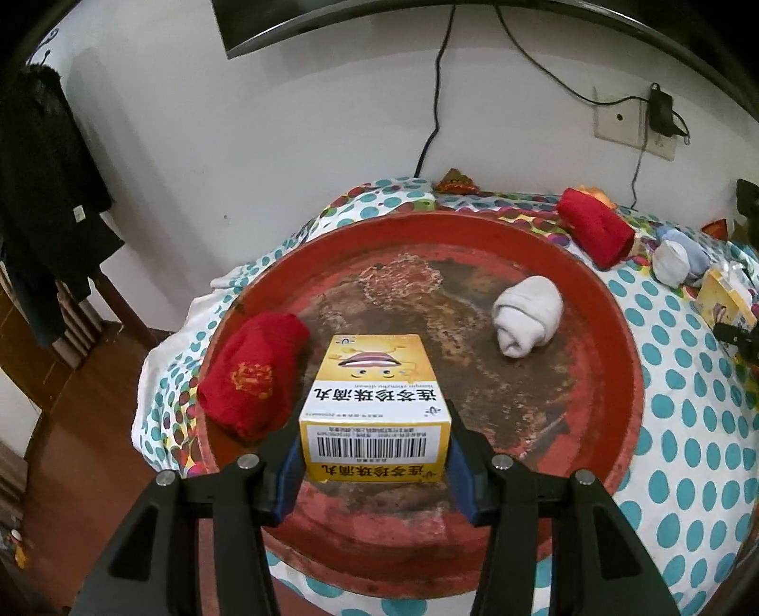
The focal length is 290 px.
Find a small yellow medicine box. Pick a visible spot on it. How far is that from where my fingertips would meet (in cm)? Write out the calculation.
Where the fingertips would meet: pixel (373, 402), depth ≈ 13.1 cm
Small yellow medicine box: pixel (375, 418), depth ≈ 9.3 cm
Ahead = object depth - fingertip depth = 9.3 - 13.1 = -3.8 cm
Right of the fingertips ≈ 0.1 cm
Down from the fingertips ≈ -0.5 cm
Distance = sqrt(ahead^2 + right^2 + down^2) = sqrt((-3.8)^2 + 0.1^2 + (-0.5)^2) = 3.8 cm
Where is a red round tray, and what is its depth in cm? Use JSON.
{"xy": [565, 407], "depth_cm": 16.2}
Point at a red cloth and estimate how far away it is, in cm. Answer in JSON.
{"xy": [246, 392], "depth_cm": 16.5}
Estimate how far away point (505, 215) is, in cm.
34.3
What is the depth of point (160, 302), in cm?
99.7
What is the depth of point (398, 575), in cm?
10.1
